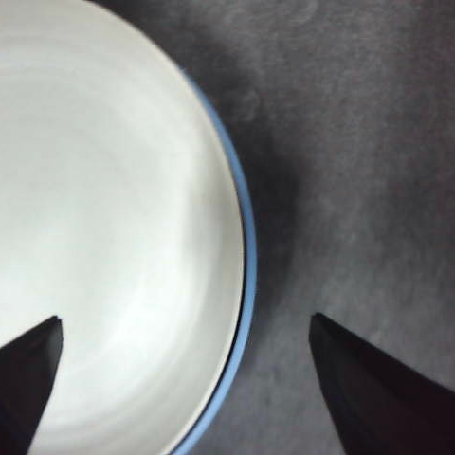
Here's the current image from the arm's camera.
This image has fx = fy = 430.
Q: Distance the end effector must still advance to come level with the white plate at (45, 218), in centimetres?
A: 8.5 cm.
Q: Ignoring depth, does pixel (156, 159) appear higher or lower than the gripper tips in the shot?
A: Higher.
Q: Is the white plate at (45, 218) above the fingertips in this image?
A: Yes.
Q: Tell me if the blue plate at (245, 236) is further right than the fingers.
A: Yes.
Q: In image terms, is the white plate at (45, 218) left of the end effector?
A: Yes.
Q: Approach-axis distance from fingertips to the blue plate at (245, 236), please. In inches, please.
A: 1.3 in.
